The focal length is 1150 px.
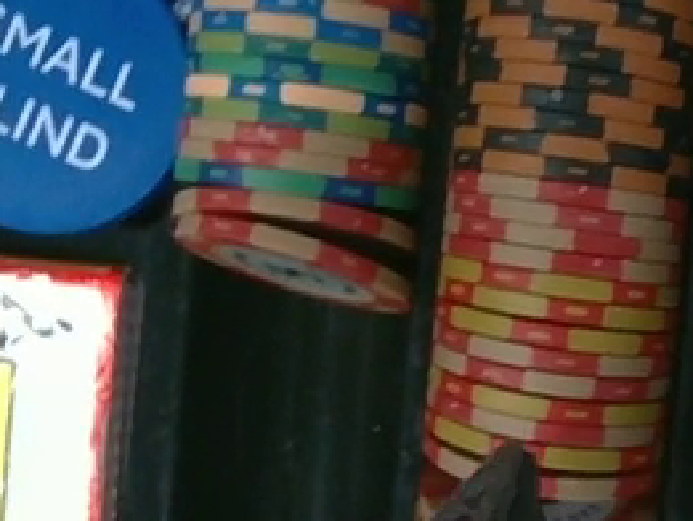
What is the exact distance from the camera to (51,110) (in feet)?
0.690

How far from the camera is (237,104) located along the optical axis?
183 millimetres

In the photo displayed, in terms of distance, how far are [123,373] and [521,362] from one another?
2.97 inches

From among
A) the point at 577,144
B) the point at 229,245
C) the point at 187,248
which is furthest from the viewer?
the point at 187,248

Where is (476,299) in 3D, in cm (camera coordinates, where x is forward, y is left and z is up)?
(17.3, -2.0, -0.6)

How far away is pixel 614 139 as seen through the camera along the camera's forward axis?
0.166 meters

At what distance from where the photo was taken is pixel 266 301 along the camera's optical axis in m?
0.212

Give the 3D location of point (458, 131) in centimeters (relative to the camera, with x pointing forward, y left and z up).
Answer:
(18.2, -1.8, 2.0)

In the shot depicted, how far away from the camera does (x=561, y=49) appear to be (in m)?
0.167

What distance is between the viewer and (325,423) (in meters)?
0.208

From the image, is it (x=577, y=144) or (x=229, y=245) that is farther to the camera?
(x=229, y=245)

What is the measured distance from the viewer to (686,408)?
0.564 feet

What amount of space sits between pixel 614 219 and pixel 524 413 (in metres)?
0.032

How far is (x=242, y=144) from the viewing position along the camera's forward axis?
0.183m

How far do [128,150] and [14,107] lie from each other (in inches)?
0.78

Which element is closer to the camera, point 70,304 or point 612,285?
point 612,285

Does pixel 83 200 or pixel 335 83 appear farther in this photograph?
pixel 83 200

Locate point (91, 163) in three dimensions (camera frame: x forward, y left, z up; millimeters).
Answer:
(209, 40, 16)

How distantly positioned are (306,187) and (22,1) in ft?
0.206

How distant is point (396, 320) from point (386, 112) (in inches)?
1.47

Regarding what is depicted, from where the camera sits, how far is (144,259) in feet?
0.698

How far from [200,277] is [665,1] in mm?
93

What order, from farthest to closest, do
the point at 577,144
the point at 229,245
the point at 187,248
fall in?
the point at 187,248, the point at 229,245, the point at 577,144
